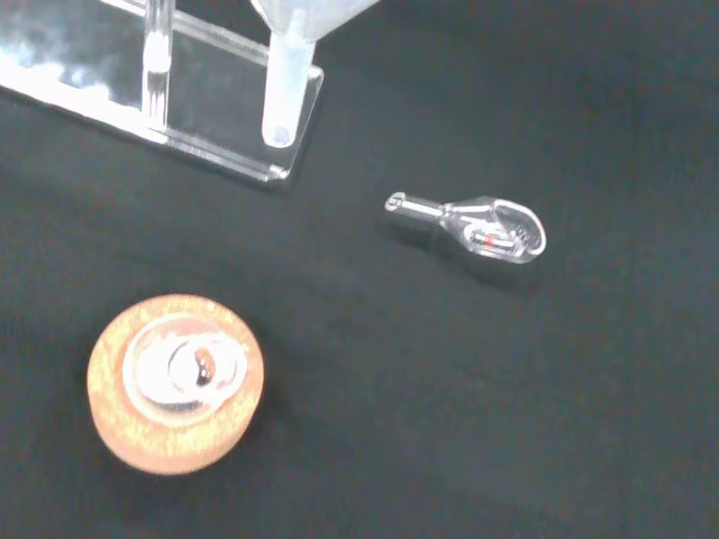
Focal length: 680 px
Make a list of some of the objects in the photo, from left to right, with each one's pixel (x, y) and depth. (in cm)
round wooden stand: [147, 438], 30.3 cm
clear acrylic rack: [151, 71], 43.1 cm
small clear glass flask: [506, 230], 44.4 cm

